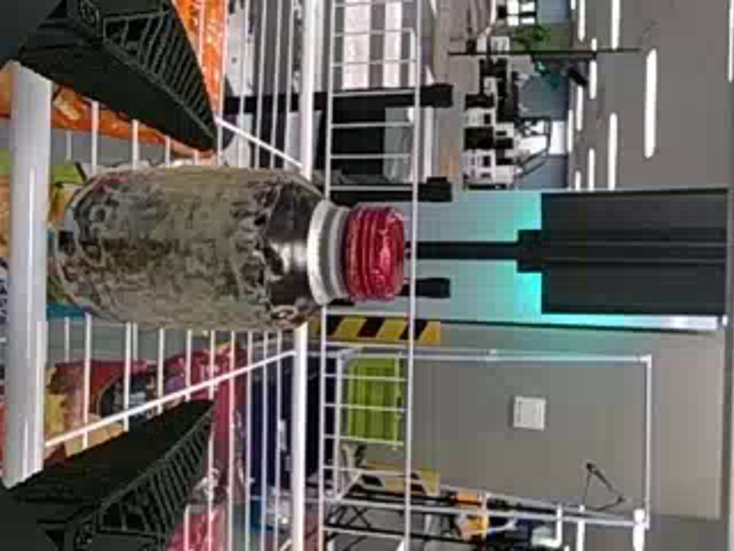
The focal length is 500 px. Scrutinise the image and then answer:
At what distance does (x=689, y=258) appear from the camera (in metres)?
1.126

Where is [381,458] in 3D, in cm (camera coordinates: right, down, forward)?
(6.6, 75.8, 206.7)

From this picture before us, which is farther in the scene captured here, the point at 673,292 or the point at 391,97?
the point at 391,97

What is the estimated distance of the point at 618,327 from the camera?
181.7cm

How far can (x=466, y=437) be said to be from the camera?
1.955 meters

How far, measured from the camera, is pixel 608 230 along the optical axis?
117.8cm

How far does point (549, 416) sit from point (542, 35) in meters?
9.623

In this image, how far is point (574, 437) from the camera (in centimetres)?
181.8

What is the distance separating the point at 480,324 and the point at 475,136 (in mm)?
6894

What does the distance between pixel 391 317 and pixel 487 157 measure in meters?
6.684

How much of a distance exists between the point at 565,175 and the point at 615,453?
687.6 centimetres

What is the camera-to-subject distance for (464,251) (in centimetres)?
125.9

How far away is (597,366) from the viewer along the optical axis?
1802 millimetres

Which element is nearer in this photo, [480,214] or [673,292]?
[673,292]

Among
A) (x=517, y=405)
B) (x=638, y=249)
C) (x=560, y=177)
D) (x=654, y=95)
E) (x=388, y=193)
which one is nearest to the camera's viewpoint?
(x=638, y=249)

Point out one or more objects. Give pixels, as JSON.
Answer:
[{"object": "bottle", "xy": [191, 246]}]

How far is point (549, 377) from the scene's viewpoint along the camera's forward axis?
73.40 inches

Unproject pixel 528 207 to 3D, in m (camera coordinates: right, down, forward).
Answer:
(0.665, -0.277, 1.983)
